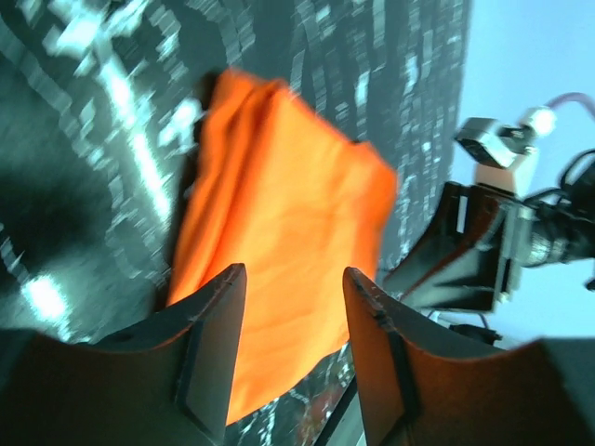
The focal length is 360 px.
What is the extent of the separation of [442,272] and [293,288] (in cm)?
13.8

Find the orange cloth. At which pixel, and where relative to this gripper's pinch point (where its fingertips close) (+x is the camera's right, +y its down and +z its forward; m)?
(279,204), offset (-0.010, -0.032, 0.066)

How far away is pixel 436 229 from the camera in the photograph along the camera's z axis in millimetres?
343

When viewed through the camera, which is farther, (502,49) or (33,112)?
(502,49)

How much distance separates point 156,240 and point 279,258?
0.261 feet

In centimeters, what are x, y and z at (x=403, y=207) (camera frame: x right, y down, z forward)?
(14.1, -2.5, 49.0)

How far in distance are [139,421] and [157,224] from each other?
0.125 meters

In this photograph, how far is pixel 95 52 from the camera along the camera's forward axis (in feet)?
0.436

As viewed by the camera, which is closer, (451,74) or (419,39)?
(419,39)

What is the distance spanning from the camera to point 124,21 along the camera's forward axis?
0.456 ft

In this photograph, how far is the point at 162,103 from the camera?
0.160 meters

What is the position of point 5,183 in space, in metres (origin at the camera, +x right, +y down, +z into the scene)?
(-0.098, -0.014, 0.119)

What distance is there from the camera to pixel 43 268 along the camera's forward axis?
0.135 m

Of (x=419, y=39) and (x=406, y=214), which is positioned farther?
(x=406, y=214)

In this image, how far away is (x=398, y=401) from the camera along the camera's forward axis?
7.0 centimetres

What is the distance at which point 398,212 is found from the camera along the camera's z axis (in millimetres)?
478

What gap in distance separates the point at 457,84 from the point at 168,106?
55.9cm

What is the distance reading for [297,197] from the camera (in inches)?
9.08
